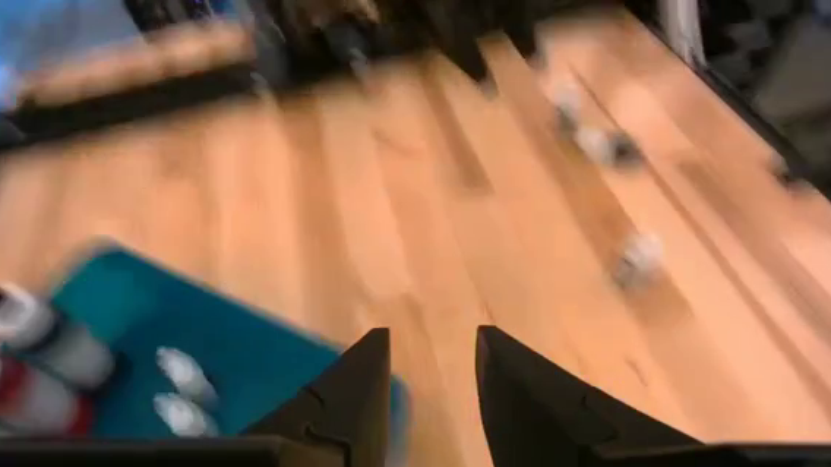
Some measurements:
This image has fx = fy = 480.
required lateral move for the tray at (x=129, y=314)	left
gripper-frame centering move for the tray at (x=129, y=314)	22 cm left, 10 cm down
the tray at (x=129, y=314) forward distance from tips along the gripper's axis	23 cm
